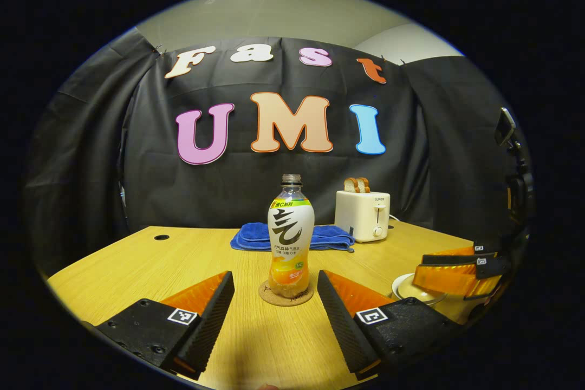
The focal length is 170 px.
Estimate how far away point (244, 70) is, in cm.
64.4
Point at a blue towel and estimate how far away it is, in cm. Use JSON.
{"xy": [331, 237], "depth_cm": 45.4}
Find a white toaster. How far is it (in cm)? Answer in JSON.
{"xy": [362, 209], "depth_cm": 44.7}
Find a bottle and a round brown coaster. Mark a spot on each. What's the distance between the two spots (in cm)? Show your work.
Bottle: at (290, 214), depth: about 20.0 cm
Round brown coaster: at (268, 296), depth: about 22.8 cm
Difference across the image: about 15.2 cm
Depth difference = 22.8 - 20.0 = 2.8 cm
Total distance = sqrt(difference across the image^2 + depth difference^2) = sqrt(15.2^2 + 2.8^2) = 15.5 cm
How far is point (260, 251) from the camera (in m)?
0.430
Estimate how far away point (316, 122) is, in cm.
67.4
